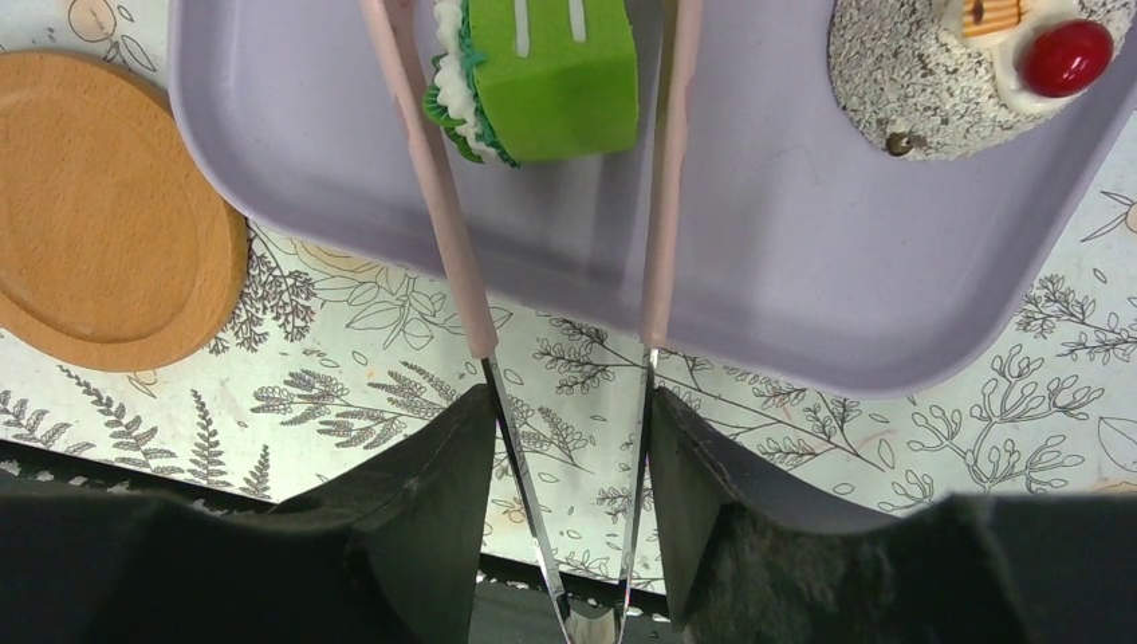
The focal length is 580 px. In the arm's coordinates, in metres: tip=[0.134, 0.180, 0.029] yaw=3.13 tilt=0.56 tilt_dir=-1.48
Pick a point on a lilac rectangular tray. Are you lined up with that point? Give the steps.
Lilac rectangular tray: at (803, 267)
Spot straight below the gripper: (577, 362)
Offset right in the image: about 0.064 m
Offset up in the image: about 0.030 m
Image right, in the arm's axes = (cos(yaw), sin(yaw)) = (cos(3.13), sin(3.13)) = (-1.000, 0.012)
Image up, in the arm's axes = (-sin(yaw), cos(yaw)) = (-0.012, -1.000)
Move = offset right * image right + offset up * image up = 0.064 * (-1.000, 0.012) + 0.030 * (-0.012, -1.000) = (-0.064, -0.029) m
Target = tip + move = (0.134, 0.180) + (-0.064, -0.029) = (0.070, 0.151) m
Length of the move = sqrt((-0.064)^2 + (-0.029)^2) = 0.070 m
Lined up (within 0.02 m)? 0.070 >= 0.02, so no
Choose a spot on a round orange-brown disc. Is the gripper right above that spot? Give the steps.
Round orange-brown disc: at (94, 213)
Spot straight below the gripper: (577, 362)
Offset right in the image: about -0.135 m
Offset up in the image: about 0.045 m
Image right, in the arm's axes = (cos(yaw), sin(yaw)) = (cos(3.13), sin(3.13)) = (-1.000, 0.012)
Image up, in the arm's axes = (-sin(yaw), cos(yaw)) = (-0.012, -1.000)
Move = offset right * image right + offset up * image up = -0.135 * (-1.000, 0.012) + 0.045 * (-0.012, -1.000) = (0.134, -0.047) m
Target = tip + move = (0.134, 0.180) + (0.134, -0.047) = (0.268, 0.133) m
Length of the move = sqrt(0.134^2 + (-0.047)^2) = 0.142 m
Lined up (within 0.02 m)? 0.142 >= 0.02, so no
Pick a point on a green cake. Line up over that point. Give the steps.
Green cake: at (551, 66)
Spot straight below the gripper: (577, 362)
Offset right in the image: about -0.001 m
Offset up in the image: about 0.077 m
Image right, in the arm's axes = (cos(yaw), sin(yaw)) = (cos(3.13), sin(3.13)) = (-1.000, 0.012)
Image up, in the arm's axes = (-sin(yaw), cos(yaw)) = (-0.012, -1.000)
Move = offset right * image right + offset up * image up = -0.001 * (-1.000, 0.012) + 0.077 * (-0.012, -1.000) = (0.000, -0.077) m
Target = tip + move = (0.134, 0.180) + (0.000, -0.077) = (0.134, 0.103) m
Length of the move = sqrt(0.000^2 + (-0.077)^2) = 0.077 m
Lined up already (within 0.02 m)? 0.077 >= 0.02, so no
